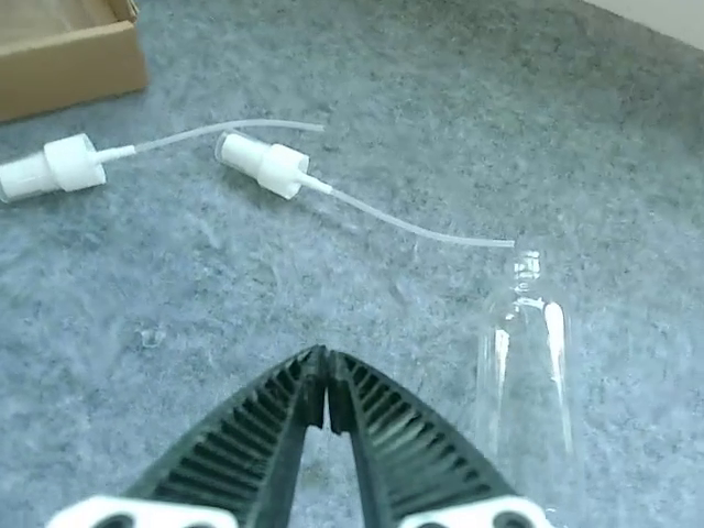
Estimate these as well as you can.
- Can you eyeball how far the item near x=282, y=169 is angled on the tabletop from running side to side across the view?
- 17 deg.
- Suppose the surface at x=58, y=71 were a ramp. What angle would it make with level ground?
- 86 deg.
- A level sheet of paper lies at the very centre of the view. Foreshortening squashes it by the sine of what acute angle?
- 65 deg.
